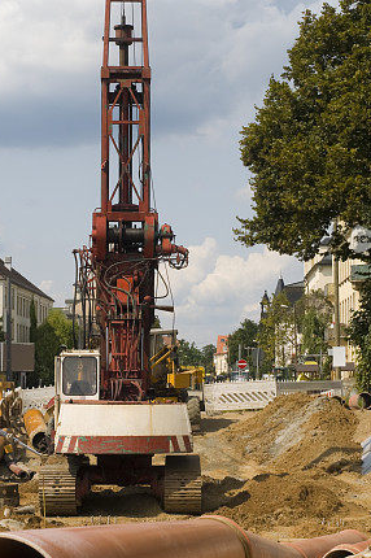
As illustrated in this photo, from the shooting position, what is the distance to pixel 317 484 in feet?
52.6

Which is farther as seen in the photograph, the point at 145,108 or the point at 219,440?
the point at 219,440

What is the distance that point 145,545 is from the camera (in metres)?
5.30

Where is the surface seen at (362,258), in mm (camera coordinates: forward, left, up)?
(25142, -4838, 551)

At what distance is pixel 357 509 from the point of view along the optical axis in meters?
14.2

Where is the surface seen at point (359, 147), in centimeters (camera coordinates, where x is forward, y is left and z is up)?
(2445, -466, 352)

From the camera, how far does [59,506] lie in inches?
555

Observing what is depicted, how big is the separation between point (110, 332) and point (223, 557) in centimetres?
977

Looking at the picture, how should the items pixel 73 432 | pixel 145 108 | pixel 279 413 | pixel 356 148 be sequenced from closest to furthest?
pixel 73 432 < pixel 145 108 < pixel 356 148 < pixel 279 413

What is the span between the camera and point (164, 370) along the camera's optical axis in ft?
64.3

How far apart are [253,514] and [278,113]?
14.7 meters

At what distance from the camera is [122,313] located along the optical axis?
16038mm

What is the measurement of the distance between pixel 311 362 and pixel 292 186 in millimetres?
42885

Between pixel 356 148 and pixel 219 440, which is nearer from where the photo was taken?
pixel 356 148

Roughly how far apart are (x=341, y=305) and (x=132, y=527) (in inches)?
2865

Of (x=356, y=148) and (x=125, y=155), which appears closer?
(x=125, y=155)

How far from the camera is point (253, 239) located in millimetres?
26635

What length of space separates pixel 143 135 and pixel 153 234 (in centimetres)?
201

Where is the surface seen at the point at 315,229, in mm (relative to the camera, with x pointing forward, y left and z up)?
(25593, -3626, 1390)

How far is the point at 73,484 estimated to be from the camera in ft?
46.0

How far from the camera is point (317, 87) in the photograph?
25.6m

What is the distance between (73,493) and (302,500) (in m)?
3.58

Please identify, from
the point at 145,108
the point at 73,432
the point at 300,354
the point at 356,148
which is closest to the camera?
the point at 73,432
